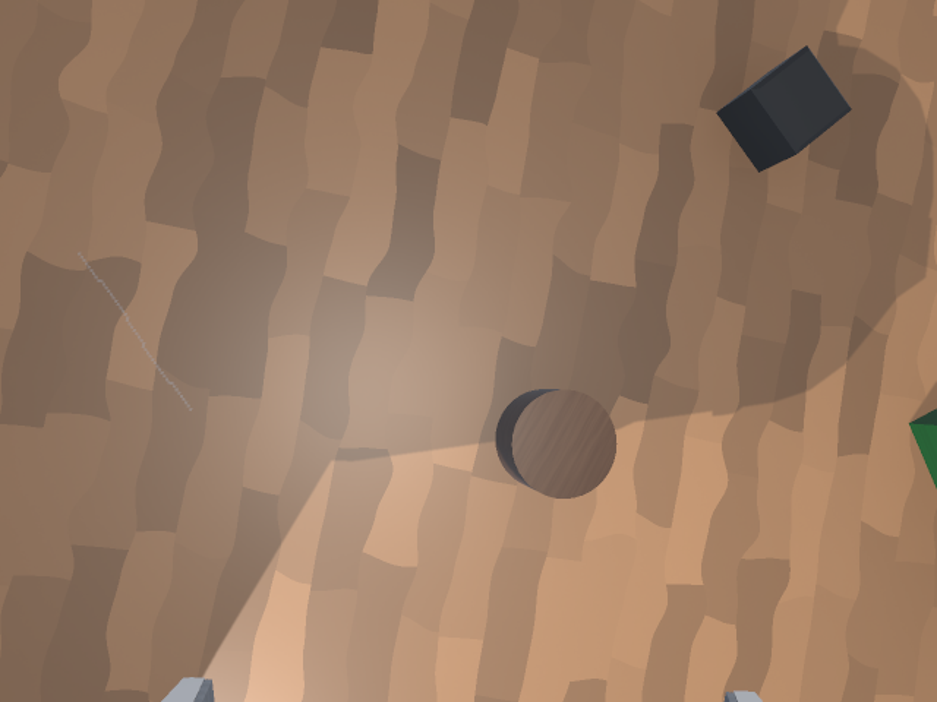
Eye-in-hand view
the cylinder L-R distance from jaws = 23 mm to the right
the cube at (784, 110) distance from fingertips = 180 mm
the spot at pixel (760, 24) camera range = 255 mm
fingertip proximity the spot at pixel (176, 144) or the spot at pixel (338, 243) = The spot at pixel (338, 243)
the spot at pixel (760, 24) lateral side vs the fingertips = Right
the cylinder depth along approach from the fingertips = 63 mm
